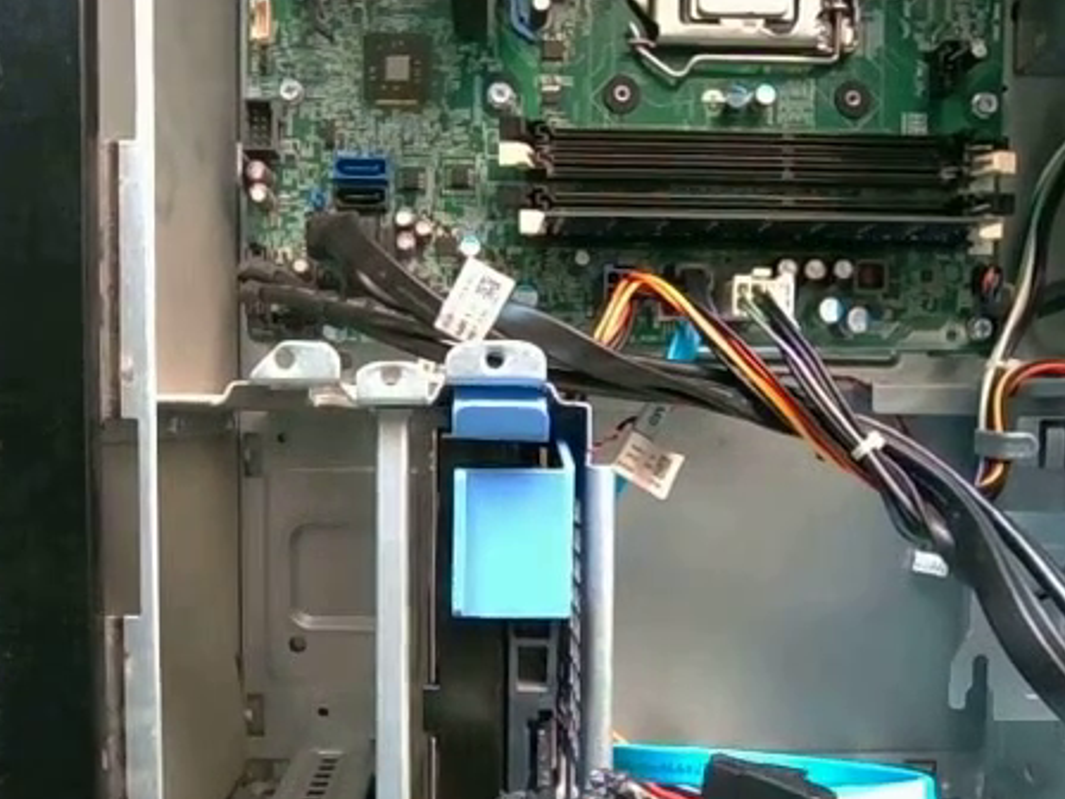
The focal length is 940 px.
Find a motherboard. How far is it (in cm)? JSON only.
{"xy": [733, 91], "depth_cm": 29.6}
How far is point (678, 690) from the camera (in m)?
0.33
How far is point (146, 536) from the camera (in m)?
0.15
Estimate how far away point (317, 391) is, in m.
0.17
